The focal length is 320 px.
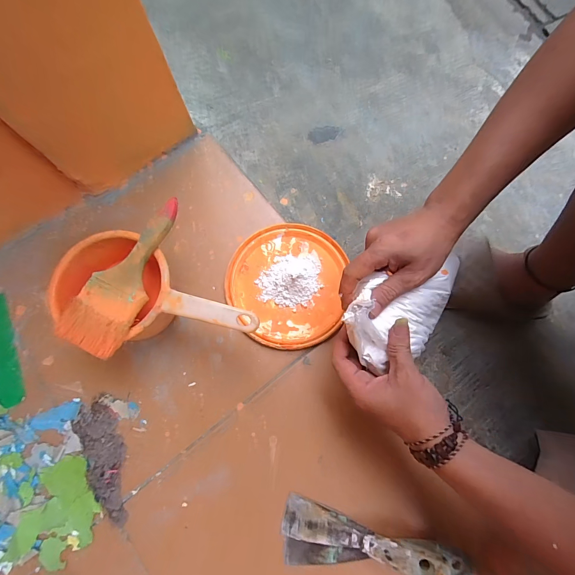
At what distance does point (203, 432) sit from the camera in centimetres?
40.8

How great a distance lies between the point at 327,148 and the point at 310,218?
6.04 inches

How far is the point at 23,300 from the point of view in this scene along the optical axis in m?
0.455

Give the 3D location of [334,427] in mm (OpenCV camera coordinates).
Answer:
(59, 176, 401)

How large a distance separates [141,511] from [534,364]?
1.838 feet

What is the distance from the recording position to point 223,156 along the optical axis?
0.515 m

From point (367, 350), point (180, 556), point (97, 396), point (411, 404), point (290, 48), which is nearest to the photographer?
point (411, 404)

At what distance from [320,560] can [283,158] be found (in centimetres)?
55.0

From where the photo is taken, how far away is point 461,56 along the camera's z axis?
76.3cm

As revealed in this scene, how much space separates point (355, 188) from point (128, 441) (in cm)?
49.5

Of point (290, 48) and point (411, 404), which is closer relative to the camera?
point (411, 404)

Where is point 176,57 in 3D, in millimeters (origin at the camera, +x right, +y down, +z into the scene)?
(-202, -417, 580)

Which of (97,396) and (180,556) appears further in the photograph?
(97,396)

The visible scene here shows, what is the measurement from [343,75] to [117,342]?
64.7cm

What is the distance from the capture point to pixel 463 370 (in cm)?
43.3

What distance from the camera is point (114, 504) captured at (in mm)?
381

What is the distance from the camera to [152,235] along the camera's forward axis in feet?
1.192

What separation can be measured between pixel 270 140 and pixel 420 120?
1.046 feet

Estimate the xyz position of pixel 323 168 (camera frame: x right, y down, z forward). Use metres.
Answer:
(0.061, -0.200, 0.535)

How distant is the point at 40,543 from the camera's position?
1.241 feet

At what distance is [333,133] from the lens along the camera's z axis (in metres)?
0.576

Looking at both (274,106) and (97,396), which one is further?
(274,106)

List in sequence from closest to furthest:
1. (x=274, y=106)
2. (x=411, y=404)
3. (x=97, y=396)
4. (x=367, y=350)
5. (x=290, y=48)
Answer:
(x=411, y=404), (x=367, y=350), (x=97, y=396), (x=274, y=106), (x=290, y=48)
